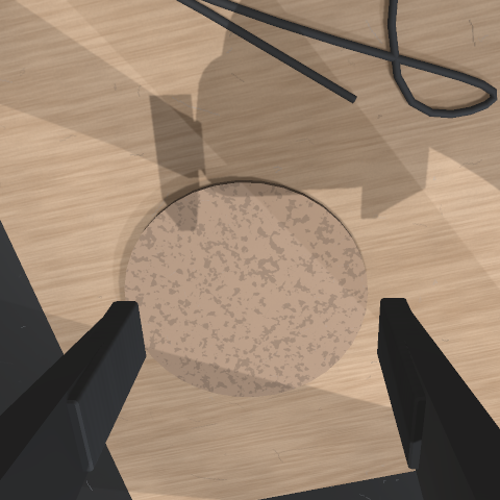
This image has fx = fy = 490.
wrist-cam end effector alignment to point (179, 10): 1.2 inches to the left, then 3.3 inches up
axial distance tip to the coaster @ (247, 289): 2.8 inches
fingertip-to-coaster @ (247, 289) lateral offset: 0.4 inches to the left
Cam view up-or-down from the tool axis for point (34, 77): up
axial distance tip to point (179, 10): 2.9 inches
wrist cam up-down from the gripper's centerline to point (41, 227): 0.1 inches up
point (34, 77) depth (from camera): 7.0 inches
